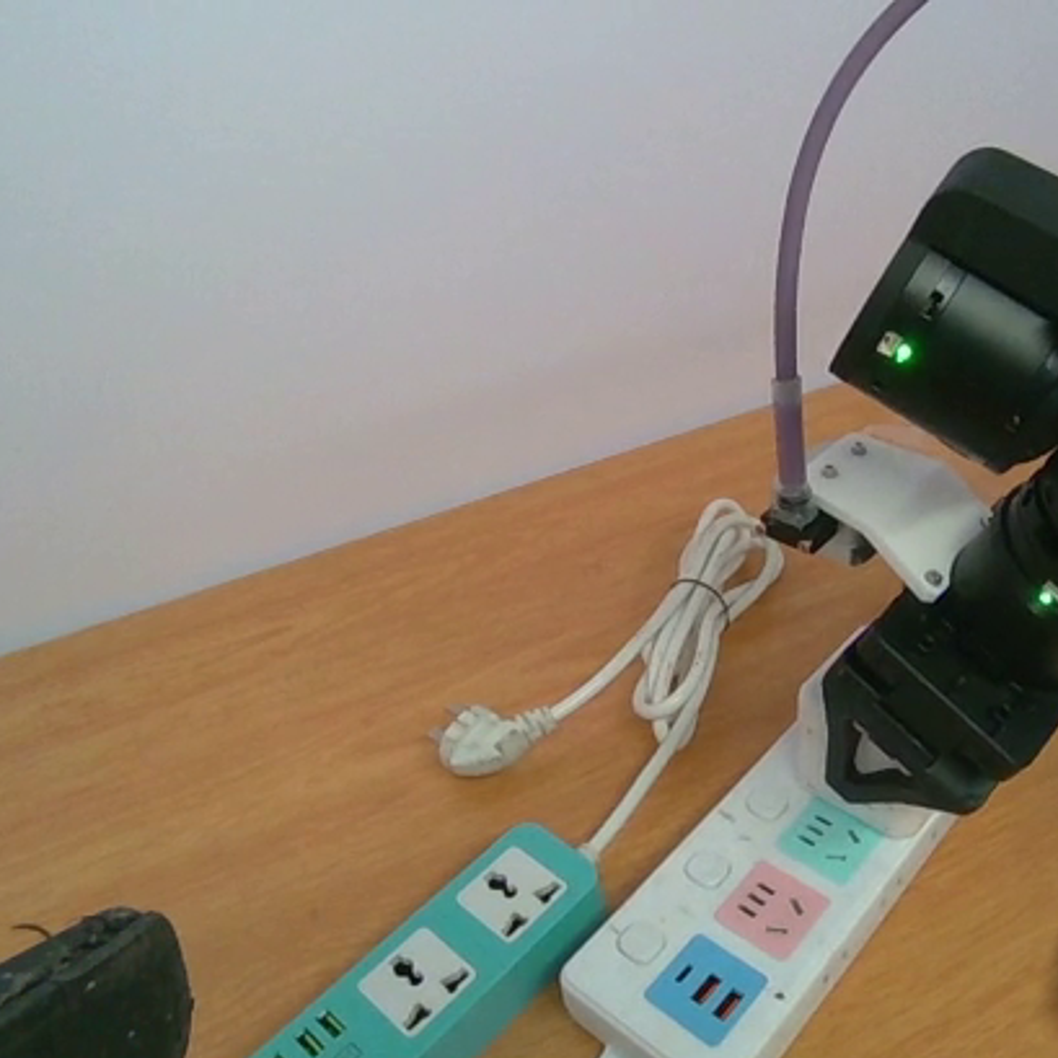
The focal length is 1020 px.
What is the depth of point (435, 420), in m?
0.642
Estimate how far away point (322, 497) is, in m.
0.640
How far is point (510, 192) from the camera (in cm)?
57.9
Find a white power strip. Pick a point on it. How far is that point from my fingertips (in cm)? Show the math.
Where the fingertips would meet: at (655, 972), depth ~ 9.5 cm
White power strip: at (699, 981), depth ~ 37.2 cm
Ahead = object depth - fingertip depth = 37.2 - 9.5 = 27.7 cm
Right of the fingertips ~ 1.8 cm
Down from the fingertips ~ 10.2 cm
Straight-line distance = sqrt(ahead**2 + right**2 + down**2) = sqrt(27.7**2 + 1.8**2 + 10.2**2) = 29.6 cm
